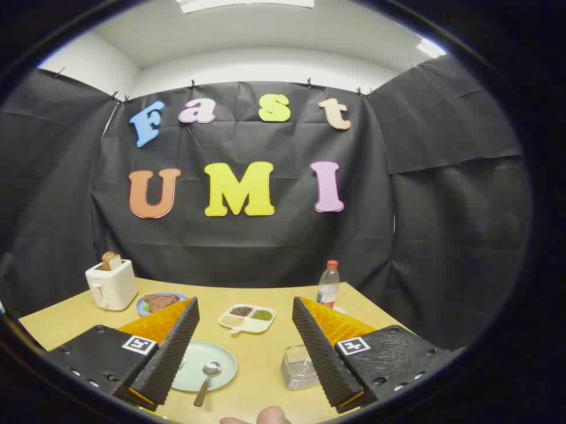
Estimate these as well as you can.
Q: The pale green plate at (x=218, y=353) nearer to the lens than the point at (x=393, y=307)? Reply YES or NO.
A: YES
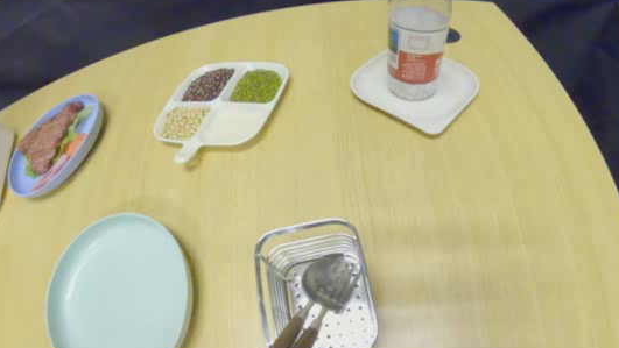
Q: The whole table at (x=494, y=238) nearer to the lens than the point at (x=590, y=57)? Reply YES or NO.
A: YES
